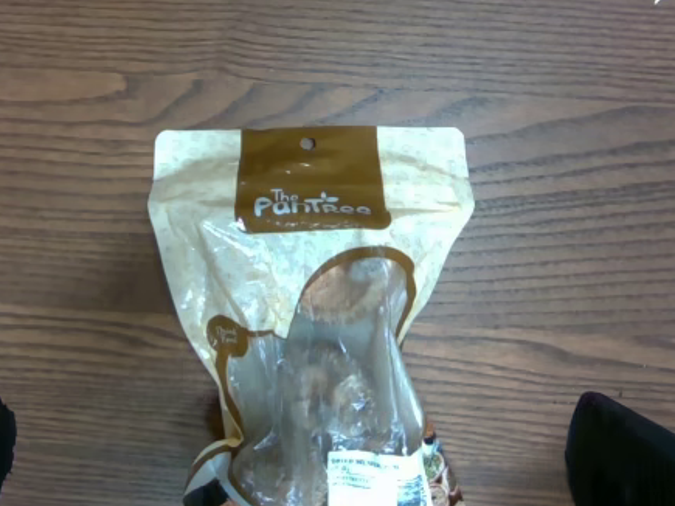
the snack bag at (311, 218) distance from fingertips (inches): 6
